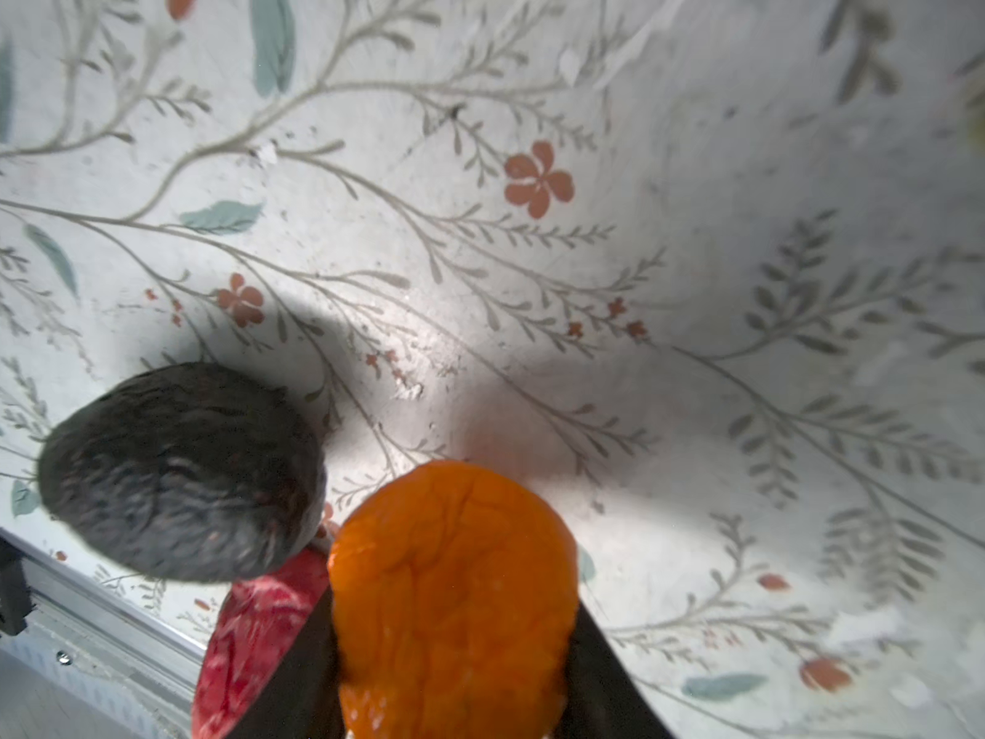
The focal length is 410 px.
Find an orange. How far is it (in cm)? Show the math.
Position in the image: (455, 552)
Edge pixels: (334, 600), (577, 600)
Size in the image = 577 - 334 = 243 px
True size ≈ 4.3 cm
Depth = focal length · true size / size in the image = 410 · 4.3 / 243 = 7.3 cm
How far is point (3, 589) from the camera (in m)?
0.226
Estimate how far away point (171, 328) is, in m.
0.133
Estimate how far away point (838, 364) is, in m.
0.085
